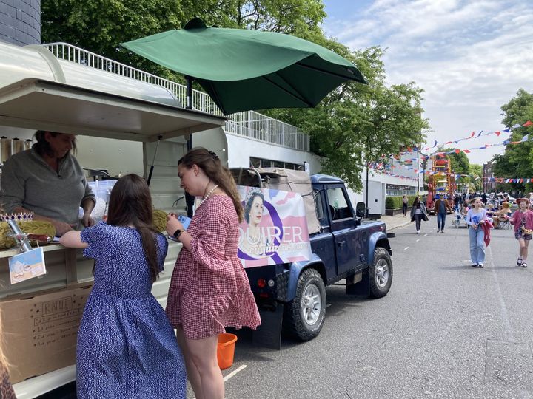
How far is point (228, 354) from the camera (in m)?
3.96
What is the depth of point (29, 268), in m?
2.32
